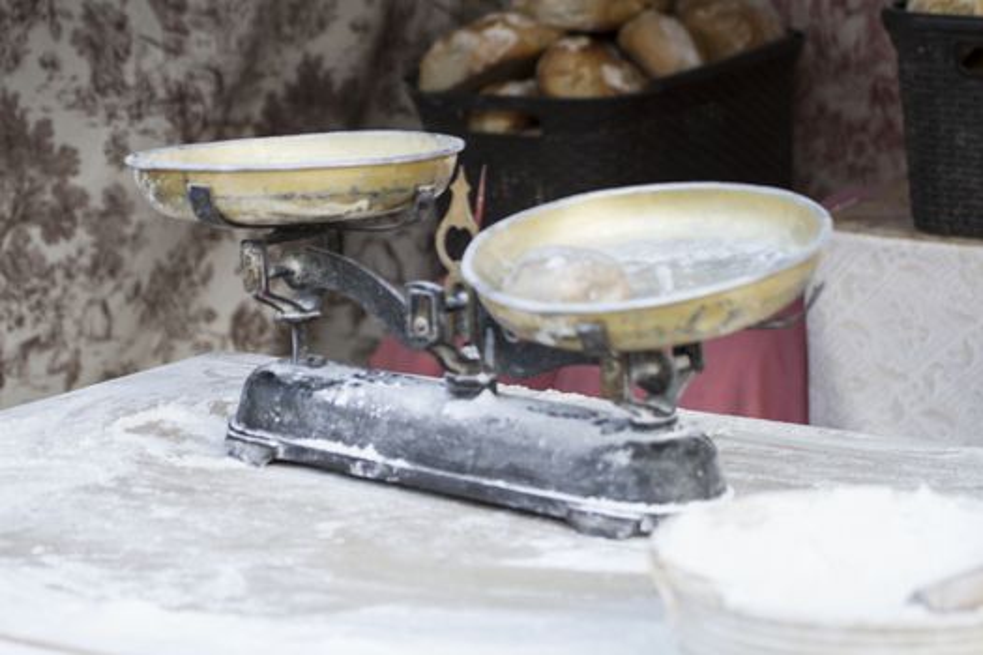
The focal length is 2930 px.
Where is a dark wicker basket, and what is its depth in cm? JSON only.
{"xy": [635, 133], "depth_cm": 340.8}
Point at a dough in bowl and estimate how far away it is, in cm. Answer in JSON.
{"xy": [568, 277], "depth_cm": 220.9}
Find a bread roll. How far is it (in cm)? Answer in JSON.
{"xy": [484, 51], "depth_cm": 351.1}
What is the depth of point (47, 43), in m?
3.360
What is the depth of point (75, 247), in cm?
344.1
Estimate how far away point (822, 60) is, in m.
3.770
